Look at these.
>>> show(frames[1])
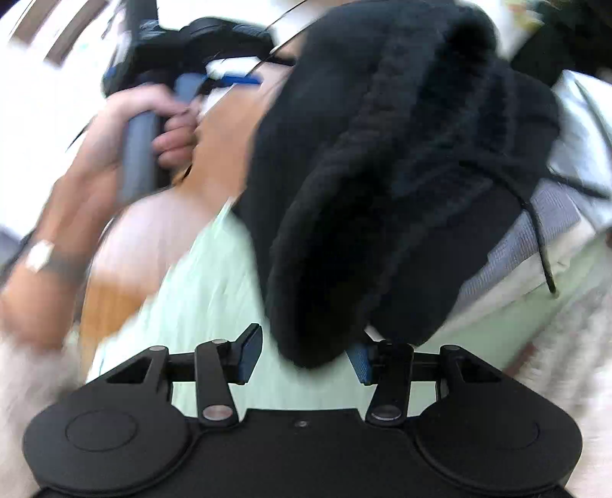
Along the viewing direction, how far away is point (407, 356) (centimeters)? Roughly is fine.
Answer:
9 cm
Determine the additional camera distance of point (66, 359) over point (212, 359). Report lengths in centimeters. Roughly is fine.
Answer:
85 cm
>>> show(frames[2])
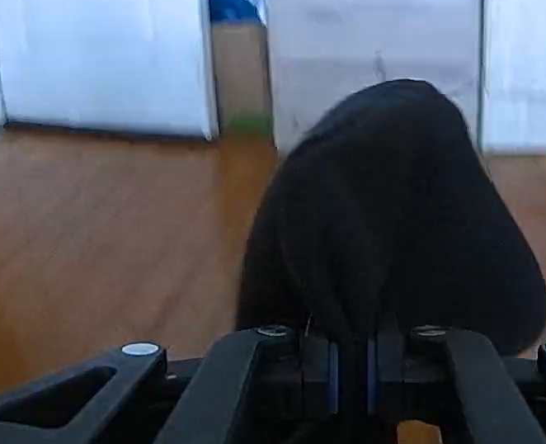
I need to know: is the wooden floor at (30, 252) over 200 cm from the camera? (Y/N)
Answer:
N
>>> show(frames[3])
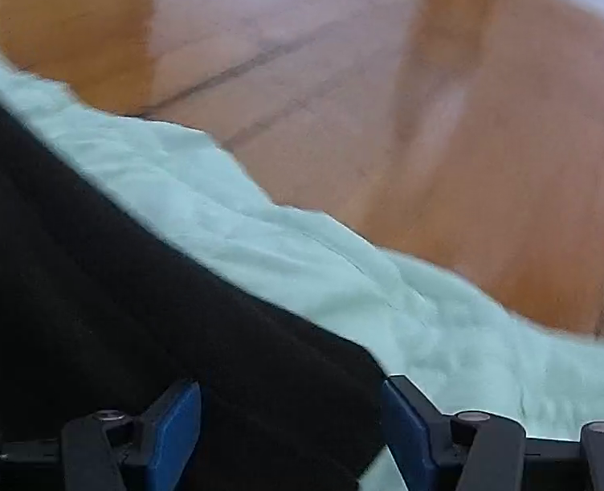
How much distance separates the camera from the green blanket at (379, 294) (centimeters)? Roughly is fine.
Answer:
29 cm
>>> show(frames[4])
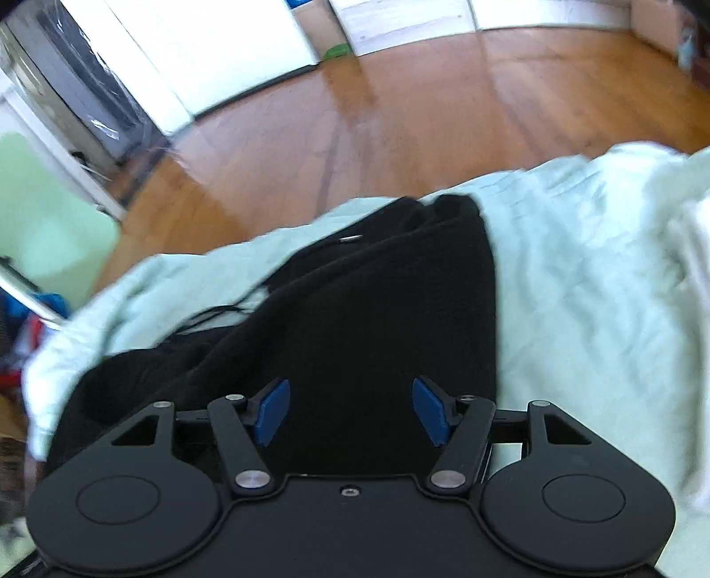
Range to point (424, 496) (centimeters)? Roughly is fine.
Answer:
5 cm
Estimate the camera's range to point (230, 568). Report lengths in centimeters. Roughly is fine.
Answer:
4 cm
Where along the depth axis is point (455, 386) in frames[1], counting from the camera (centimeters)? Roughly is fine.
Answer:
6 cm
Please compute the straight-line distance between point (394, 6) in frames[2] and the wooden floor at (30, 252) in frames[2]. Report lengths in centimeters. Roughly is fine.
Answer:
85 cm
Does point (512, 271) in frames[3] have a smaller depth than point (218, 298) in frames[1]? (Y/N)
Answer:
Y
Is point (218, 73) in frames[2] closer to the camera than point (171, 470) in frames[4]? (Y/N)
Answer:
N
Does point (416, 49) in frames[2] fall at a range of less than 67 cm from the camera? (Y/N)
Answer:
N
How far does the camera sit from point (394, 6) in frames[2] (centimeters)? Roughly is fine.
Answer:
119 cm
